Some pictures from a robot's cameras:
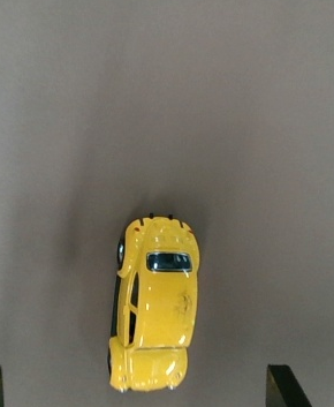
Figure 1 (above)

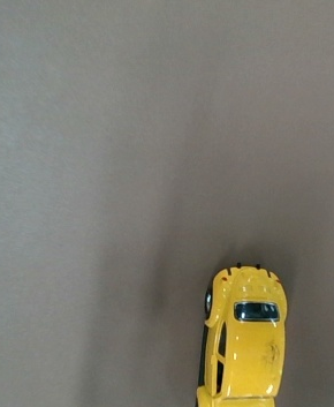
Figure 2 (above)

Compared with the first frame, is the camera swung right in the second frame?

No.

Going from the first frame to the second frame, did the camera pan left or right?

Left.

